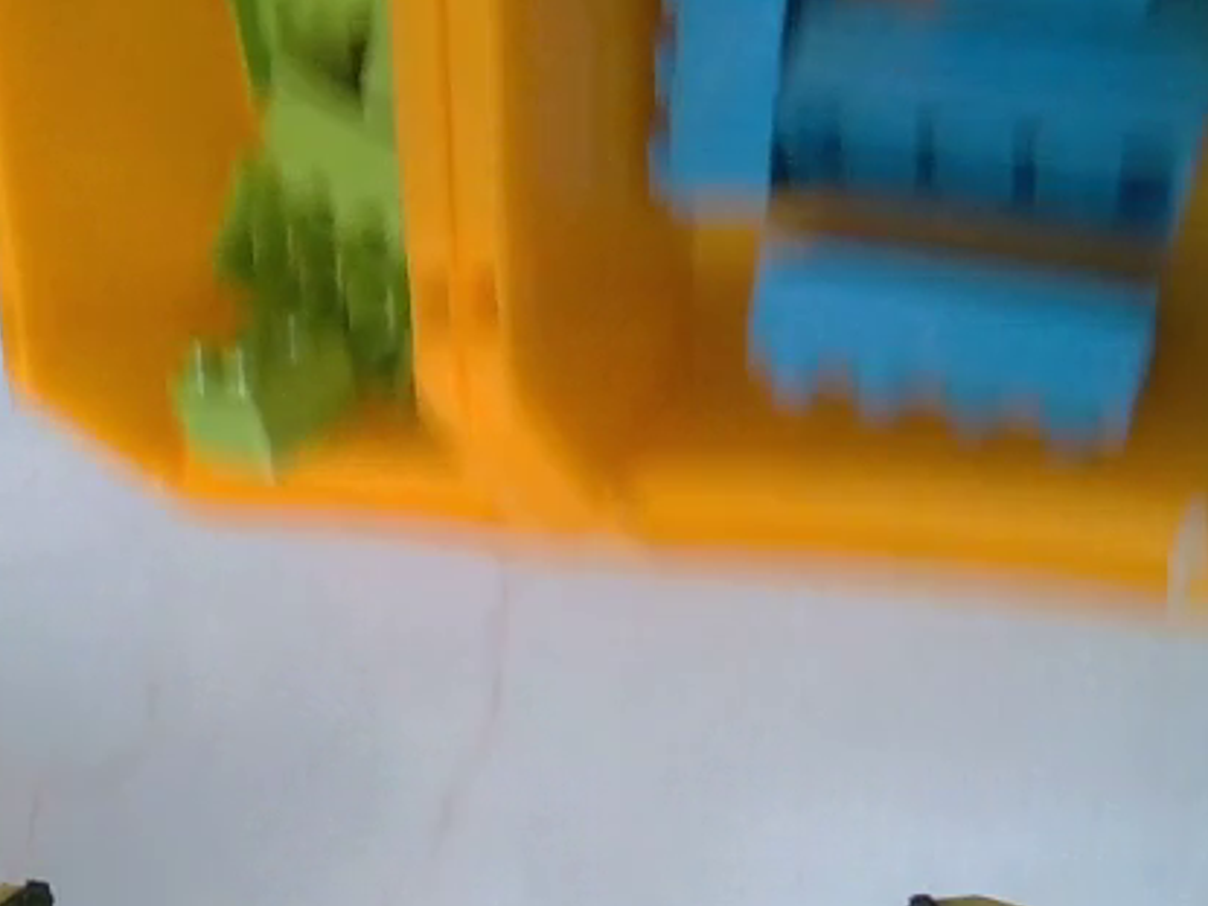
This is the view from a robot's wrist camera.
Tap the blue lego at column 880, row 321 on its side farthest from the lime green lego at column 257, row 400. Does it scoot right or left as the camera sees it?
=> Left
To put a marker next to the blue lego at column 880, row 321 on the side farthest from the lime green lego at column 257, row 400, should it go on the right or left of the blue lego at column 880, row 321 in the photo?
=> Right
